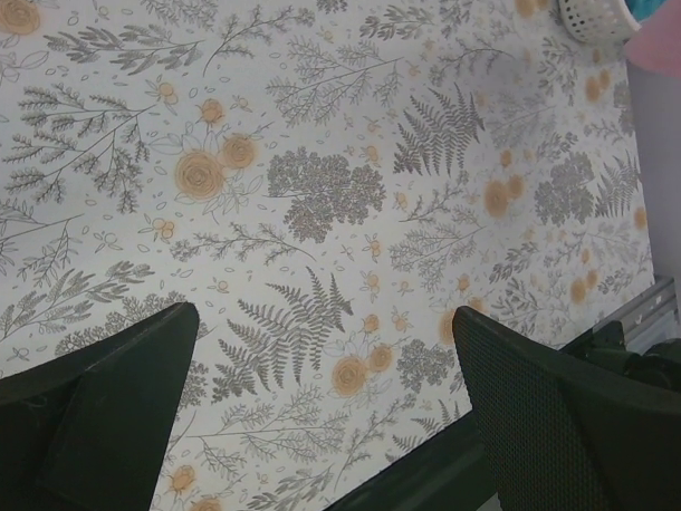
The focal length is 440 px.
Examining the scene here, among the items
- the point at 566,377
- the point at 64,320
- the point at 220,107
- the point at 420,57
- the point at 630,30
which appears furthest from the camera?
the point at 630,30

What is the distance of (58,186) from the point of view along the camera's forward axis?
303 mm

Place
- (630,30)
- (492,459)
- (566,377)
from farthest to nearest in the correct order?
1. (630,30)
2. (492,459)
3. (566,377)

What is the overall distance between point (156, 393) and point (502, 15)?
61.4 centimetres

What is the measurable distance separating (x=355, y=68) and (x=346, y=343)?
27.4 cm

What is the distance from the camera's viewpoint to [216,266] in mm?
364

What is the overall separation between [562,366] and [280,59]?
377 millimetres

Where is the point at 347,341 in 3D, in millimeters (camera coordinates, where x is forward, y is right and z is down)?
(436, 7, 86)

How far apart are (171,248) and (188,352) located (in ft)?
0.729

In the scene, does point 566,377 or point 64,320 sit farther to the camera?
point 64,320

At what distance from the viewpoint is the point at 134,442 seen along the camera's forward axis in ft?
0.334

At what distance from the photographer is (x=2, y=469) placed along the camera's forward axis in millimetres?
60

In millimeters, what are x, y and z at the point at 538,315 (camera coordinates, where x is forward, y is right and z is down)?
(600, 269, 81)

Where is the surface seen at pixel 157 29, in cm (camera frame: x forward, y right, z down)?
(33.9, -14.4, -17.8)

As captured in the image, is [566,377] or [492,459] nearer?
[566,377]

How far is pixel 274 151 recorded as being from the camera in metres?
0.392

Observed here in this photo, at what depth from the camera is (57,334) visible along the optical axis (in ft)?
0.994

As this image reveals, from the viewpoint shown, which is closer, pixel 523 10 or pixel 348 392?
pixel 348 392

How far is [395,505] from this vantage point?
18.47 inches

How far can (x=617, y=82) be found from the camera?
0.706 m

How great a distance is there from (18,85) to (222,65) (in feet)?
0.492

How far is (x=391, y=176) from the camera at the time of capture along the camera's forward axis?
463mm

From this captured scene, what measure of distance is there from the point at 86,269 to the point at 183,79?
16.8cm
